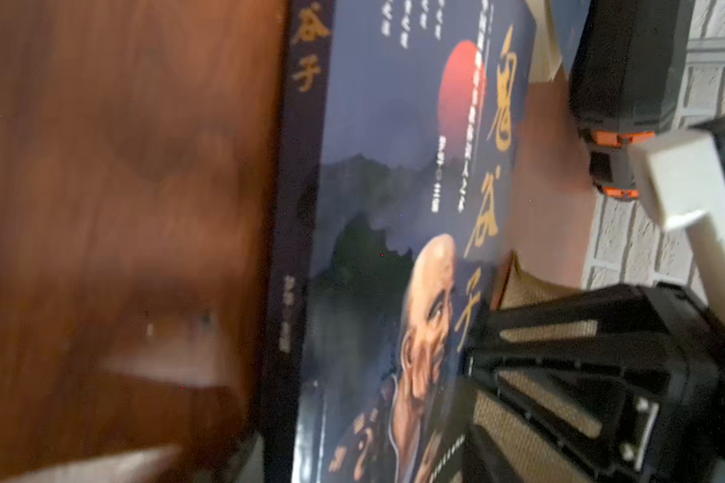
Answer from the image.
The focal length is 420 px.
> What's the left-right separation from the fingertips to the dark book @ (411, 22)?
Close to 1.1 centimeters to the right.
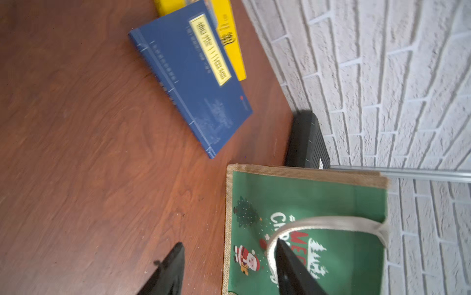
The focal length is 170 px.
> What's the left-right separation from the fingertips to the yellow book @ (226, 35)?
Close to 1.0 centimeters to the left.
